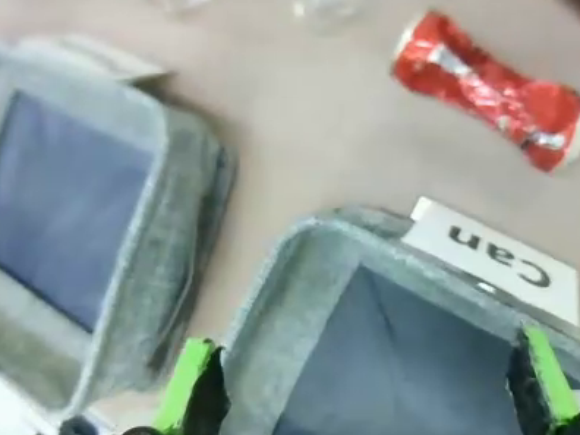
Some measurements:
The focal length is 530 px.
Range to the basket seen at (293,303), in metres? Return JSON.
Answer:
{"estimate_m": 0.366}
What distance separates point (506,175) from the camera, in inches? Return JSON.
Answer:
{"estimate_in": 13.0}
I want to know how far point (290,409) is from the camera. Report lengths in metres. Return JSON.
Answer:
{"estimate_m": 0.376}
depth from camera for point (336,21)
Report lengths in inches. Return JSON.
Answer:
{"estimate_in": 14.0}
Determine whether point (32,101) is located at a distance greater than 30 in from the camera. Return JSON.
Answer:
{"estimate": false}
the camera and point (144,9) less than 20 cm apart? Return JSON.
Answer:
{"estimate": false}
